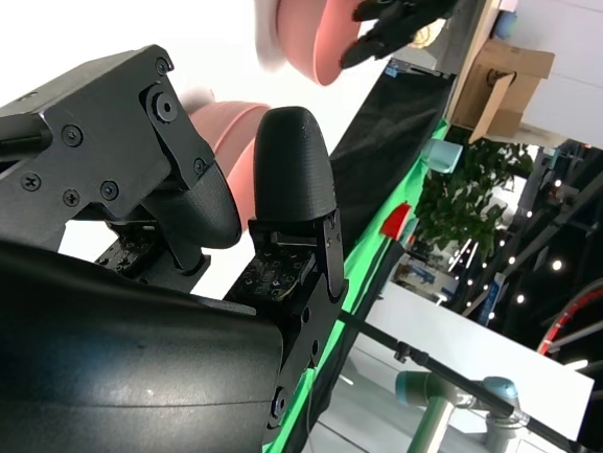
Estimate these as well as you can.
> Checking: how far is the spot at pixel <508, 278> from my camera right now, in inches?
Looks like 189.1 in.
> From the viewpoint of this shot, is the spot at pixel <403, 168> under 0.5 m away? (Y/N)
N.
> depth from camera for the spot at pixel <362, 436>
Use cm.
Looks like 165.1 cm.
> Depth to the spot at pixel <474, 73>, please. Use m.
1.837 m or so.
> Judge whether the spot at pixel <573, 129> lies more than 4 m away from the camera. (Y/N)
N.
